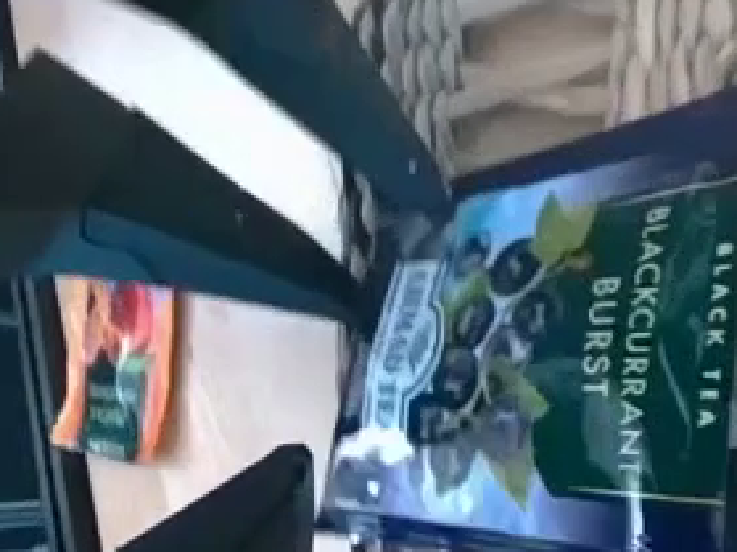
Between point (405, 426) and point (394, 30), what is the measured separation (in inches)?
2.91

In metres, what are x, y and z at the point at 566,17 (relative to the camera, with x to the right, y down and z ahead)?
(0.032, -0.041, 0.139)

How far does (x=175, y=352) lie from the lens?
0.755 feet

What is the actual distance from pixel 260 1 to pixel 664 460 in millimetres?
82

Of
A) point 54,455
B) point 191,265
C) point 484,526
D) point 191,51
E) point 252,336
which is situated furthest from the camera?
point 54,455

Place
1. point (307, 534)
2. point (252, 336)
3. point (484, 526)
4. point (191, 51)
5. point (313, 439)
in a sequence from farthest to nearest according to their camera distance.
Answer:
point (191, 51) > point (252, 336) > point (313, 439) > point (484, 526) > point (307, 534)

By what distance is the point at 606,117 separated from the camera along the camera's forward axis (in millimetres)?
130

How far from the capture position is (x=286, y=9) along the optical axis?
0.125 meters

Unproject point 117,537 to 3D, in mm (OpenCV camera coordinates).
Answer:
(-72, 75, 248)

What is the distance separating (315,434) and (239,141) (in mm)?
77

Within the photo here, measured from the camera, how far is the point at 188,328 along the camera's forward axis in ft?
0.740

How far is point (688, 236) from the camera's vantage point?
0.367 ft

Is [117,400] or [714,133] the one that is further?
[117,400]

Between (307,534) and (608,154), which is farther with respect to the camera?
(608,154)

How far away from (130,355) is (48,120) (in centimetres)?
10.1

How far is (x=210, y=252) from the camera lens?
148 mm

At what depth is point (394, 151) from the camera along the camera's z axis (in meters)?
0.141

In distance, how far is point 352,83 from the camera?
0.134 meters

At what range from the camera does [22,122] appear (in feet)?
0.489

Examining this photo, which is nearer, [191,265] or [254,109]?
[191,265]

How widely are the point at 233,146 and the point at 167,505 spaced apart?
0.307 feet

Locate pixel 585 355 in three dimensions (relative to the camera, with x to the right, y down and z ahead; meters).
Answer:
(0.030, 0.011, 0.118)

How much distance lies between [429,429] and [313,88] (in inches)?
2.18
